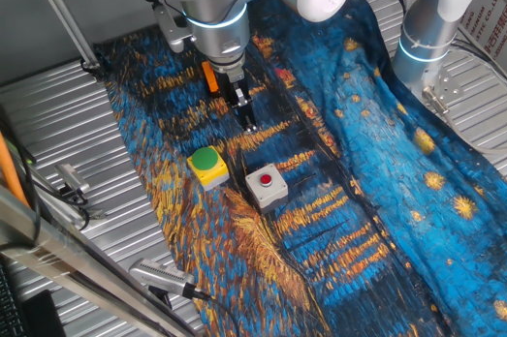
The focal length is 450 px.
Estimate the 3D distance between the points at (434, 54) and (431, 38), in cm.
5.8
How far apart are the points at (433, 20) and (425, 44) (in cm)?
7.1
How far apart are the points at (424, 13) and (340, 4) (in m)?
0.39
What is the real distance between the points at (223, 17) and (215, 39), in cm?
4.5
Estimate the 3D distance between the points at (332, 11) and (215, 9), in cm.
17.2
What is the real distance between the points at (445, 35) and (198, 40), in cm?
57.5
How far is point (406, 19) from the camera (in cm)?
104.3
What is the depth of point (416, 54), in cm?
107.4
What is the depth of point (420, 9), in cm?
98.1
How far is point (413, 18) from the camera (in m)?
1.01
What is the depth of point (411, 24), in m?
1.02
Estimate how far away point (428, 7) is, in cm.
95.6
